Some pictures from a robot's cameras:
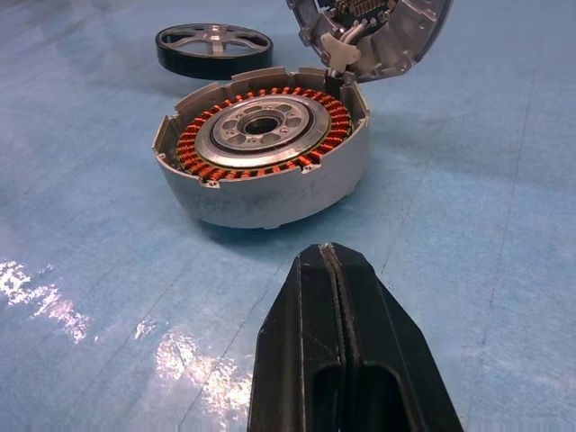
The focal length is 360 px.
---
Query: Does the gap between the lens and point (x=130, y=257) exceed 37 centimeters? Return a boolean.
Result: false
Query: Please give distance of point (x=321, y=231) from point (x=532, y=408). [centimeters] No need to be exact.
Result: approximately 9 centimeters
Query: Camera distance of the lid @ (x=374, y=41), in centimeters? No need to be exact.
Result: approximately 15 centimeters
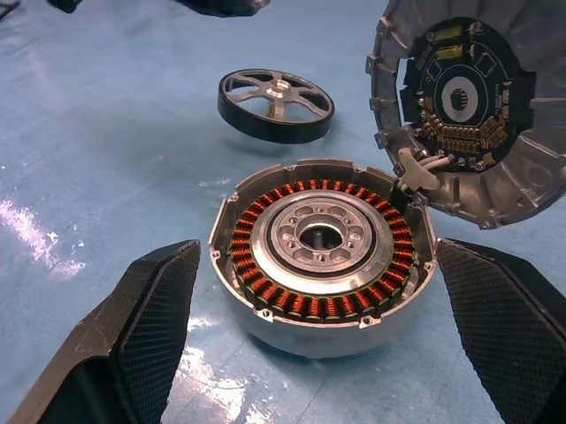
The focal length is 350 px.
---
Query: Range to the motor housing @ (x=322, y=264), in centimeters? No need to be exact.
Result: approximately 14 centimeters
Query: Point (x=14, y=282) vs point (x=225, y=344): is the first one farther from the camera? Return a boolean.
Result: true
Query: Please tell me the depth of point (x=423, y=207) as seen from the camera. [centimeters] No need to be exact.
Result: approximately 16 centimeters
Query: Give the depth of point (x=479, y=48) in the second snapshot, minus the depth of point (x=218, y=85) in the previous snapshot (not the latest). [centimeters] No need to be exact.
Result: -8 centimeters
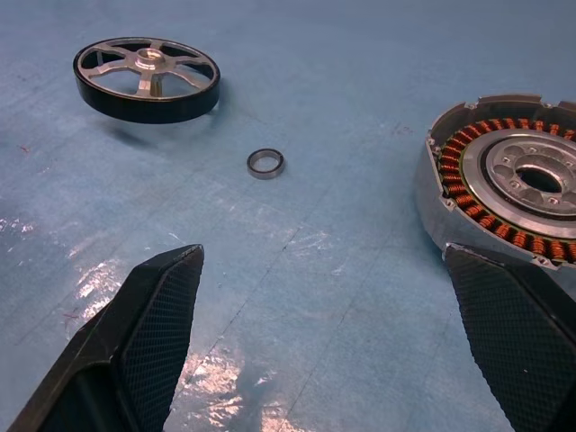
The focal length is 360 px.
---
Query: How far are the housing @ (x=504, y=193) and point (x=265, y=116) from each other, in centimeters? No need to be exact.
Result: approximately 16 centimeters
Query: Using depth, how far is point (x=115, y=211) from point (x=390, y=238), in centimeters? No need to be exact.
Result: approximately 15 centimeters
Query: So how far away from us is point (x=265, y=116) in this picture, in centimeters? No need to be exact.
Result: approximately 25 centimeters
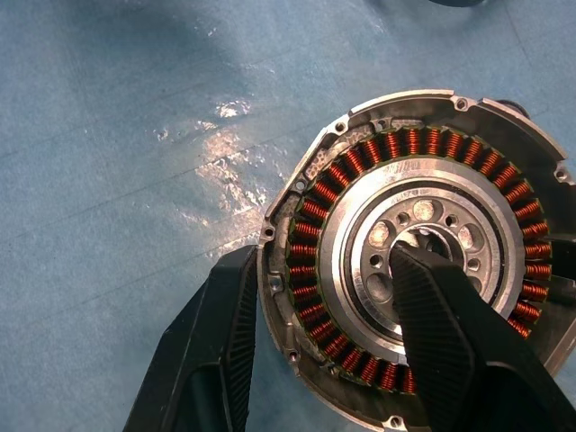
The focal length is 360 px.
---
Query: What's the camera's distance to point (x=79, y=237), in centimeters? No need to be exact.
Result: approximately 13 centimeters
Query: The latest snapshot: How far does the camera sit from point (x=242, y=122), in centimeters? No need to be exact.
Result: approximately 15 centimeters
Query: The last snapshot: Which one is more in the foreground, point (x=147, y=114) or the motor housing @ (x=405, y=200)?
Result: the motor housing @ (x=405, y=200)
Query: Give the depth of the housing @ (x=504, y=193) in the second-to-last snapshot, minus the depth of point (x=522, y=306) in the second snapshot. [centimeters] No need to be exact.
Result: 9 centimeters
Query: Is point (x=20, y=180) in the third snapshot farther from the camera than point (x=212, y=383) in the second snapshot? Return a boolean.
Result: true
